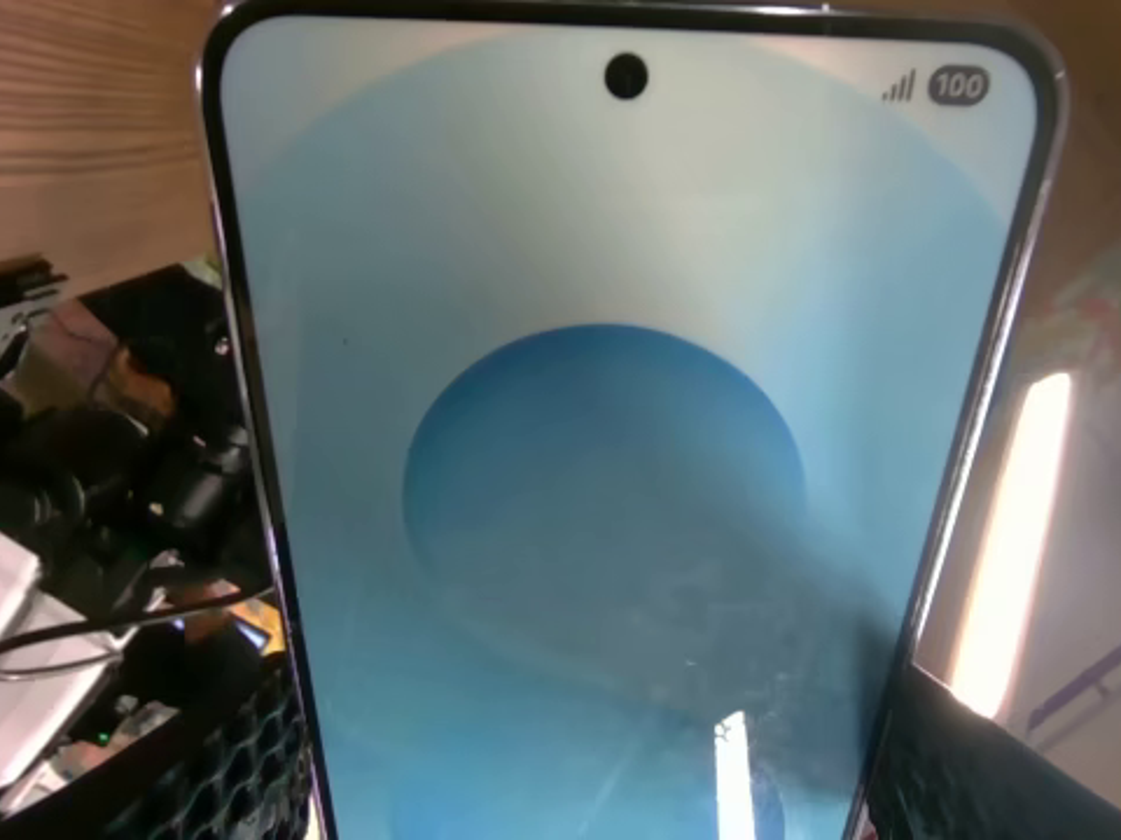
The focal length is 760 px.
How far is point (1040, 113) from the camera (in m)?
0.061
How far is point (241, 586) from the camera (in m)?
0.454
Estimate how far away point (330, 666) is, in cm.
8.9
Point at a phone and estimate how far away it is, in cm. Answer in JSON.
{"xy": [629, 229], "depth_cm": 6.7}
